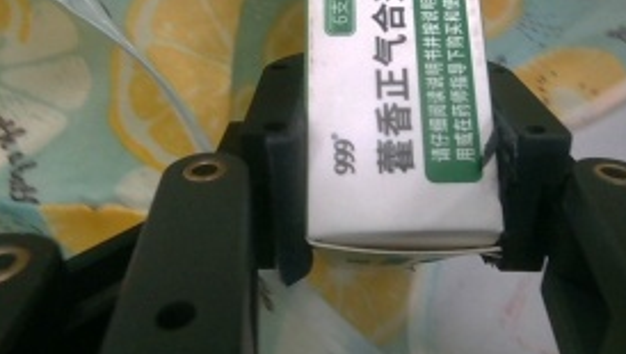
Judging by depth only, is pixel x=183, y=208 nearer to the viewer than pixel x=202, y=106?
Yes

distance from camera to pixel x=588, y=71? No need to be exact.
~16 centimetres

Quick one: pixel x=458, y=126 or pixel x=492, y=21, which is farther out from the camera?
Pixel x=492, y=21

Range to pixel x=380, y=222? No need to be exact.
~7 centimetres

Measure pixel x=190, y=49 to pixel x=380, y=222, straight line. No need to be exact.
~13 centimetres

